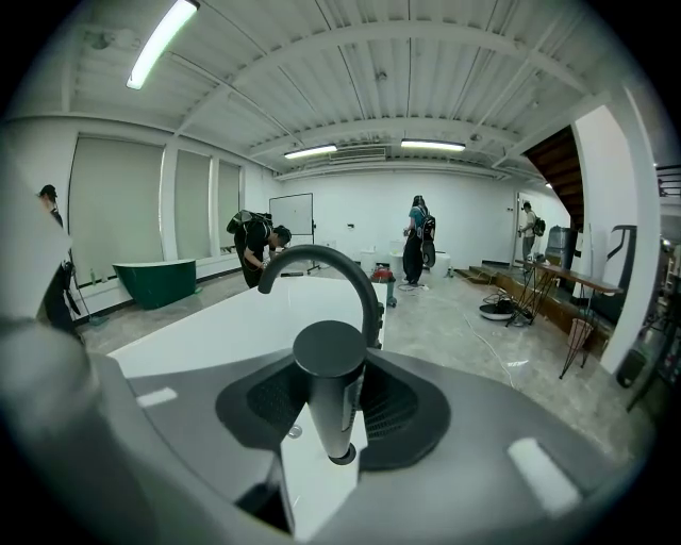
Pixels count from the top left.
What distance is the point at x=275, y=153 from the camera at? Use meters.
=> 3.47
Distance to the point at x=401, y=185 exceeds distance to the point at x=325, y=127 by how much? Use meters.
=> 1.27
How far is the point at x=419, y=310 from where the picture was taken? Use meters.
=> 1.88
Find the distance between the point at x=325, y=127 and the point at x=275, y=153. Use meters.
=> 1.68
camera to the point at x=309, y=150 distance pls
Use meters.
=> 2.95
